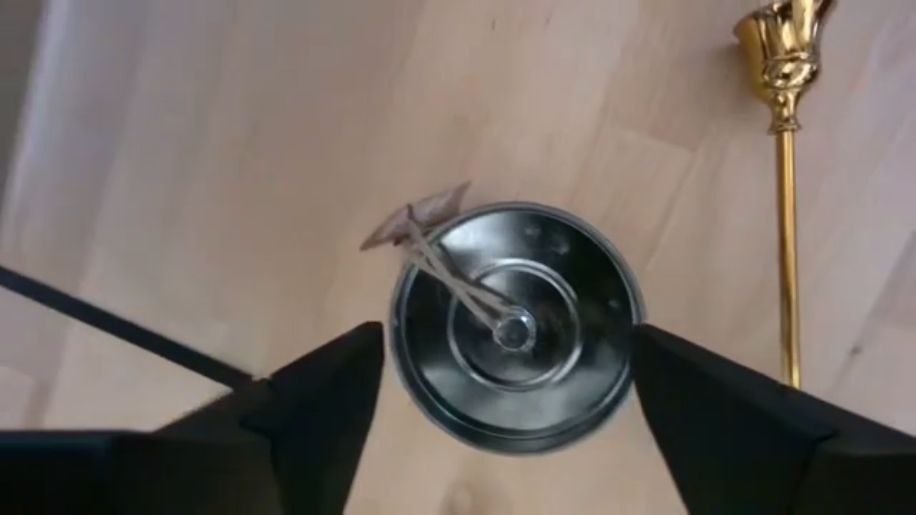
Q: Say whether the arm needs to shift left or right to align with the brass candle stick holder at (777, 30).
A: Right, that's it.
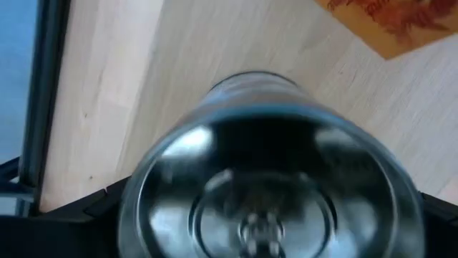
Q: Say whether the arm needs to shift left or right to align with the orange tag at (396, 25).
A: Right, that's it.
